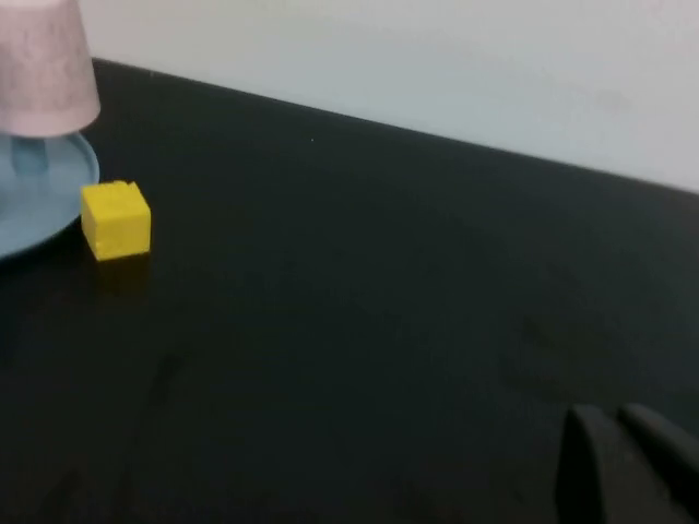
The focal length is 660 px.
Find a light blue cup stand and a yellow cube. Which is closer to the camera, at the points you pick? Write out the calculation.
Light blue cup stand: at (45, 171), depth ≈ 40.4 cm
Yellow cube: at (115, 212), depth ≈ 36.2 cm
Comparison: 36.2 < 40.4
Closer: yellow cube
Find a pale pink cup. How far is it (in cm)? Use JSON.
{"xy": [49, 98], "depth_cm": 34.9}
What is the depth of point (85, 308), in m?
0.35
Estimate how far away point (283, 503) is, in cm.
29.6
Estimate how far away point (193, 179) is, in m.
0.44
